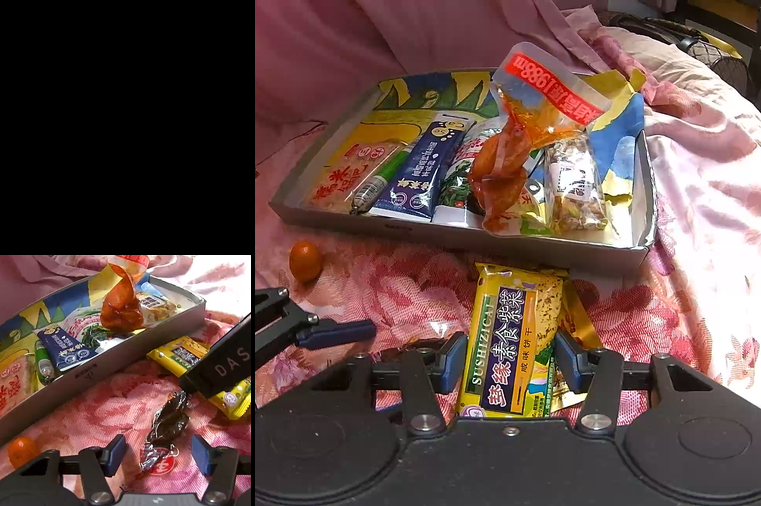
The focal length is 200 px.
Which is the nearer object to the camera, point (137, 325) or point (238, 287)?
point (137, 325)

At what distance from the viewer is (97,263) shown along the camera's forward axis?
429 mm

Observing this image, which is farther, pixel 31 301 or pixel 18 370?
pixel 31 301

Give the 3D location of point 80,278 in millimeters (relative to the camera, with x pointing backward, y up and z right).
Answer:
(-451, 260, -123)

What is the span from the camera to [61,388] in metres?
0.185

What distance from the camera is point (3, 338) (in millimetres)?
321

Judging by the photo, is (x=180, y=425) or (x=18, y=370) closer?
(x=180, y=425)

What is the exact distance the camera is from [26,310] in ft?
1.094

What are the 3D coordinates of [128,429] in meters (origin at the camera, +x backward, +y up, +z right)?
(-0.163, -0.041, 0.002)

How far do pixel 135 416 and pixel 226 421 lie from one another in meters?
0.079

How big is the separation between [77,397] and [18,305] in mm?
410

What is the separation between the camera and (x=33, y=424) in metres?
0.186

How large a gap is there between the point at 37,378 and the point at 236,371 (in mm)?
211

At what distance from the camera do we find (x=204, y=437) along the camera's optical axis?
0.472ft

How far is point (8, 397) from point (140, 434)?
0.152 metres

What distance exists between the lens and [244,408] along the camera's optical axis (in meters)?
0.132

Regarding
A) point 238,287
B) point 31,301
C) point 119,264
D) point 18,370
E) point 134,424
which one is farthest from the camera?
point 31,301

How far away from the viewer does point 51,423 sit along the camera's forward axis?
18.3 centimetres

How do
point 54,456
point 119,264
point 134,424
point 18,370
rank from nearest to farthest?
point 54,456, point 134,424, point 119,264, point 18,370

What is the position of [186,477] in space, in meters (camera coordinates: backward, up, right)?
(-0.125, -0.070, 0.042)

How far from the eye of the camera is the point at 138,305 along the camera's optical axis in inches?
7.86

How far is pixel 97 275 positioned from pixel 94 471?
1.244 feet

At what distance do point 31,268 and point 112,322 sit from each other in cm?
40.4
